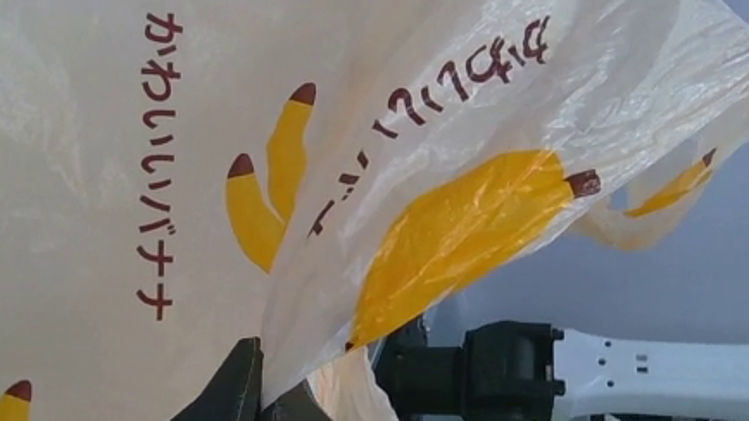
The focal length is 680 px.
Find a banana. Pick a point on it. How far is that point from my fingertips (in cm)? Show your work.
Where the fingertips would meet: pixel (265, 353), depth ≈ 14.8 cm
Banana: pixel (461, 228), depth ≈ 11.5 cm
Forward = object depth - fingertip depth = 11.5 - 14.8 = -3.3 cm
Right of the fingertips ≈ 3.5 cm
Down from the fingertips ≈ -2.7 cm
Total distance = √(forward² + right² + down²) = √((-3.3)² + 3.5² + (-2.7)²) = 5.5 cm
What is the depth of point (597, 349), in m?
0.554
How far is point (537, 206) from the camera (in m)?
0.117
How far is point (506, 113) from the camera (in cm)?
12.3
